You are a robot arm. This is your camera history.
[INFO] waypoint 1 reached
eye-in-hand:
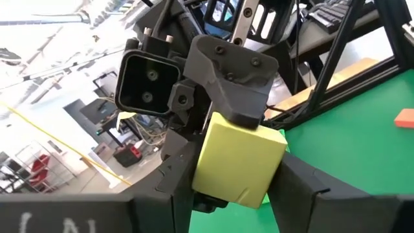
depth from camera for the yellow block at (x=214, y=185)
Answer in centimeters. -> I'd estimate 8.7 cm.
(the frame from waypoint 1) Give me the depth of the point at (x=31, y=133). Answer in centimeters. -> Approximately 396.7 cm.
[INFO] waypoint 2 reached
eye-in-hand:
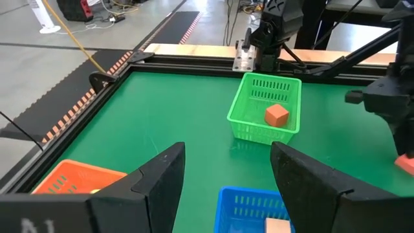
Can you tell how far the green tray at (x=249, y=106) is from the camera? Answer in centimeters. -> It's 44.0 cm away.
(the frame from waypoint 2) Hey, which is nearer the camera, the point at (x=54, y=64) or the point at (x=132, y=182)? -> the point at (x=132, y=182)
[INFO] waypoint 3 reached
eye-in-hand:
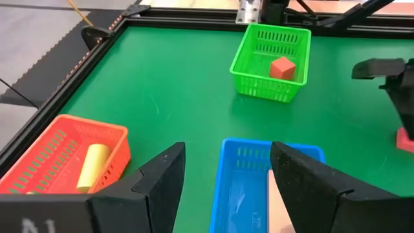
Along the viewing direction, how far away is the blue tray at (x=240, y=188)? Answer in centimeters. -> That's 26.7 cm.
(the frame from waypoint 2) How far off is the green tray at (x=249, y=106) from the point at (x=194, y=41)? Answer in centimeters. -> Roughly 234.8 cm in a straight line.
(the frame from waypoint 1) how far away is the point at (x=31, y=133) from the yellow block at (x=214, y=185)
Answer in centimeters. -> That's roughly 516.6 cm.
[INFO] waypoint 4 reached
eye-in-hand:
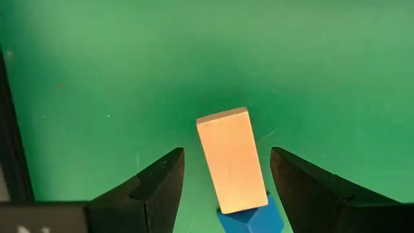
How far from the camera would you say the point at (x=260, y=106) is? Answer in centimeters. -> Close to 13.7 cm.
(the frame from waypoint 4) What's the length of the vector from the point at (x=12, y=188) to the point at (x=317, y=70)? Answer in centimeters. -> Roughly 21.5 cm.
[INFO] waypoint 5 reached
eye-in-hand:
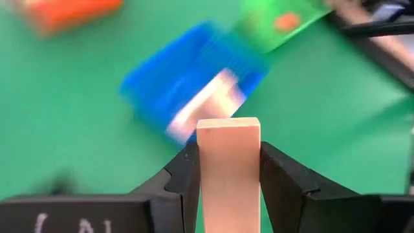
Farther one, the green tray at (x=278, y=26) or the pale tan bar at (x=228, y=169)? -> That would be the green tray.
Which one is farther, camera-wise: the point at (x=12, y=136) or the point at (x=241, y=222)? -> The point at (x=12, y=136), by depth.
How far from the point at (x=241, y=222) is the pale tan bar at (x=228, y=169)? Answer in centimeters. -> About 3.1 cm.
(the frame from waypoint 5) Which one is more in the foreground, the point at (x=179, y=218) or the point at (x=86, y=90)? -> The point at (x=179, y=218).
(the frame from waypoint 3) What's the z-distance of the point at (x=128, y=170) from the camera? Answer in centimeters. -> 29.3 cm or so.
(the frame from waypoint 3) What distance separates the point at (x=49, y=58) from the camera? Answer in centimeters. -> Estimated at 189.9 cm.
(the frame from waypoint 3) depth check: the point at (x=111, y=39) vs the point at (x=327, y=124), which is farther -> The point at (x=111, y=39) is the more distant one.
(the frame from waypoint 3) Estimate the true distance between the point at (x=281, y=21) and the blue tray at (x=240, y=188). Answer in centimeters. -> It's about 38.4 cm.
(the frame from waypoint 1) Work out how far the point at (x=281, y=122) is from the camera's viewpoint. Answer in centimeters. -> Looks like 55.7 cm.
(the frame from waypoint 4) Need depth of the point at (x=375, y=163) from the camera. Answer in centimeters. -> Roughly 14.9 cm from the viewpoint.
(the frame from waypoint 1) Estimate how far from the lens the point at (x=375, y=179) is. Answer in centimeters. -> It's 31.0 cm away.
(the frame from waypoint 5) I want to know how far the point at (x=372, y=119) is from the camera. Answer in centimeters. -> Somewhere near 39.9 cm.
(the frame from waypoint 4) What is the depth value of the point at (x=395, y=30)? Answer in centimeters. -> It's about 12.3 cm away.
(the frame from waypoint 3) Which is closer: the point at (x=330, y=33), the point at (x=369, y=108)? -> It's the point at (x=369, y=108).
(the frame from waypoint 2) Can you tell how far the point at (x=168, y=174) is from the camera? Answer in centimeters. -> That's 7.7 cm.
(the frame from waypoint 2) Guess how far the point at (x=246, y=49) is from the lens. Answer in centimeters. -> Close to 58.4 cm.
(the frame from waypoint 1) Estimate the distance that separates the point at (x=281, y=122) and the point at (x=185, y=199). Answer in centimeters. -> About 52.3 cm.
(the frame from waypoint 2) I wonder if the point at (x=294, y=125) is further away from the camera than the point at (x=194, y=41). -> No
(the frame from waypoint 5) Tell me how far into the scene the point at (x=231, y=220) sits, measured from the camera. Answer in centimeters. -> The camera is 10.8 cm from the point at (x=231, y=220).
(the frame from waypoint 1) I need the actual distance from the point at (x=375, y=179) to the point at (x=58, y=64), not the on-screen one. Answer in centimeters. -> Approximately 539.0 cm.
